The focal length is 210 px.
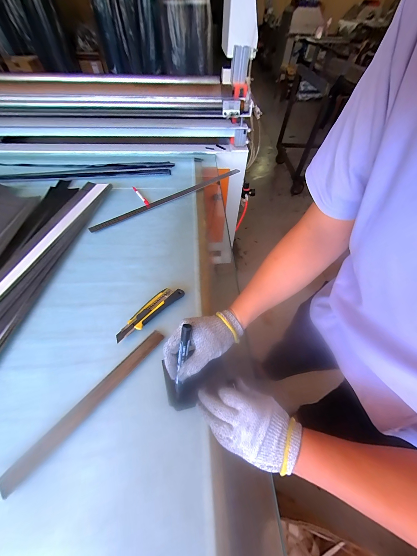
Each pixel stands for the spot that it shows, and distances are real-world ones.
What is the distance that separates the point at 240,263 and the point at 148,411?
1388 millimetres

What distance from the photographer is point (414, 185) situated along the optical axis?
0.162 m

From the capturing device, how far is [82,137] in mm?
970

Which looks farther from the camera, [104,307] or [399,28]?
[104,307]

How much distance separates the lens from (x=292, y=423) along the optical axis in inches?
12.14

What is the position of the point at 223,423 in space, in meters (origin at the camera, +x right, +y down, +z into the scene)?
(0.022, 0.209, 0.298)

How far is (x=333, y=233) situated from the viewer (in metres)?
0.315

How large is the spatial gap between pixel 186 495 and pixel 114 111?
122.1cm

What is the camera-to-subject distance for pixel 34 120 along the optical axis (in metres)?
0.930

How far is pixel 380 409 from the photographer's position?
29.9cm

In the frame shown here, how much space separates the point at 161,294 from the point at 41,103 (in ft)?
3.578

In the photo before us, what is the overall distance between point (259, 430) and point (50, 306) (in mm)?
497

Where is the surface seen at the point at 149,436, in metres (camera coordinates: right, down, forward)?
(-0.097, 0.259, 0.339)

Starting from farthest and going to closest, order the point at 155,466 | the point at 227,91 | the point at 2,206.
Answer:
1. the point at 227,91
2. the point at 2,206
3. the point at 155,466

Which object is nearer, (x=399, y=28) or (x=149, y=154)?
(x=399, y=28)

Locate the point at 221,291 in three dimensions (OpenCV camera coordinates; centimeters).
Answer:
(9.9, 10.2, 155.9)

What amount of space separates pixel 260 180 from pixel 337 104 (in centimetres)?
90.1

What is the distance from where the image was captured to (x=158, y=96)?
33.60 inches

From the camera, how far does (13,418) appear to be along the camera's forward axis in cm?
35.3

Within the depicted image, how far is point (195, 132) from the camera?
946 millimetres

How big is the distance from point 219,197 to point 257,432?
1110mm

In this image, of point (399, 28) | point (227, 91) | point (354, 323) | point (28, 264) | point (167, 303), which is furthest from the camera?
point (227, 91)
